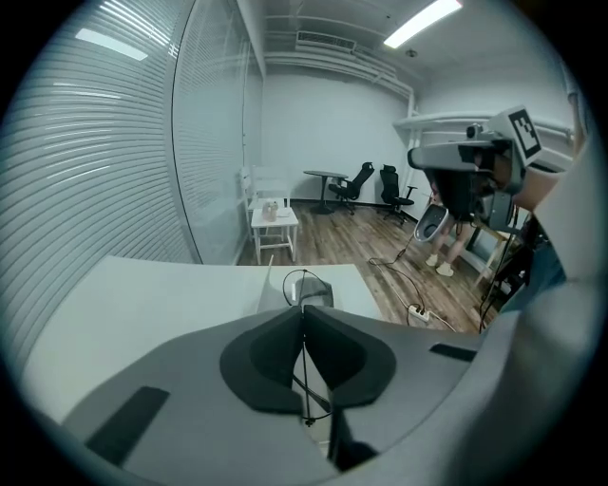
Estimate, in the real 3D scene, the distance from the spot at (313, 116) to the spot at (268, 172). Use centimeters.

180.7

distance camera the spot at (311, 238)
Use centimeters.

170.4

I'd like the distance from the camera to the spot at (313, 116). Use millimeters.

2027

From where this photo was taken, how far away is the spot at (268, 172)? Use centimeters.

122.4

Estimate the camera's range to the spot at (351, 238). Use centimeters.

178.0

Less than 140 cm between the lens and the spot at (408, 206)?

no

